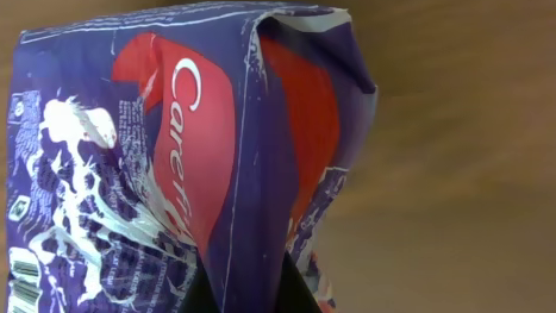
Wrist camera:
How far away from the viewer does the spot at (x=511, y=246) sit, in centimetres? No need to be exact. Number only.
Answer:
25
How far away from the viewer does the spot at (x=451, y=82) sit, in centimetres? No need to be exact. Number only.
Answer:
25
How far away from the viewer does the spot at (x=288, y=269) sit, in centimetres? No need to be exact. Number only.
Answer:
8
How far away from the viewer does the spot at (x=479, y=257) sit, in centimetres? No need to be exact. Number only.
Answer:
25
How far away from the viewer does the spot at (x=483, y=24) sit, in centimetres? No need to be exact. Number only.
Answer:
25
